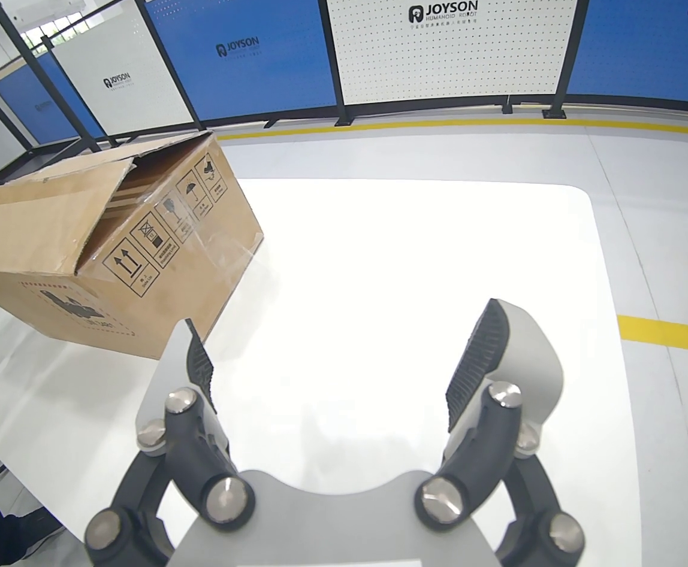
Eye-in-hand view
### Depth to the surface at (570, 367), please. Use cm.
25.1 centimeters

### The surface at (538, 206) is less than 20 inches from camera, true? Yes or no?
yes

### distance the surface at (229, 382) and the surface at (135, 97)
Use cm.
375.7 centimeters

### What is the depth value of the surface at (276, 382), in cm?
30.1 centimeters

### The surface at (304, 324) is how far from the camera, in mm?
342 millimeters

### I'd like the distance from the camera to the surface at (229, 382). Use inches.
12.3 inches

